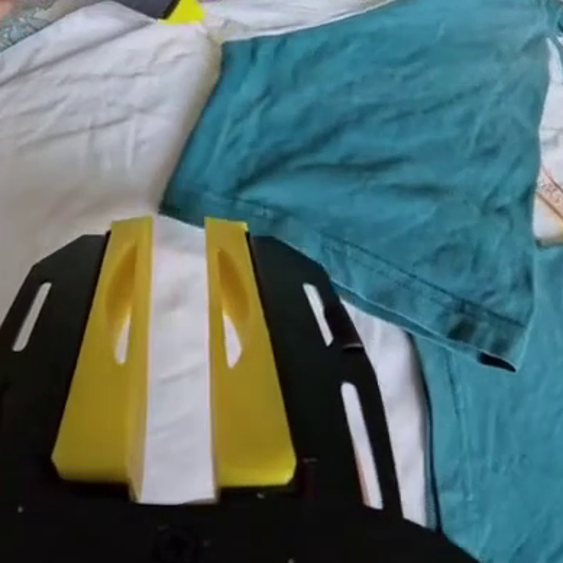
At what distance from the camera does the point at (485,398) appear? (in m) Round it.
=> 0.24
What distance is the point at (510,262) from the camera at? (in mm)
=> 253
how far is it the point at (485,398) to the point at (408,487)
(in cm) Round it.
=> 7
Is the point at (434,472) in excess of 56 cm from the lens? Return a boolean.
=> false
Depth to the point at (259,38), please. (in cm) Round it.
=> 26
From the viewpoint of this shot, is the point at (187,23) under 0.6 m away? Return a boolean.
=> true
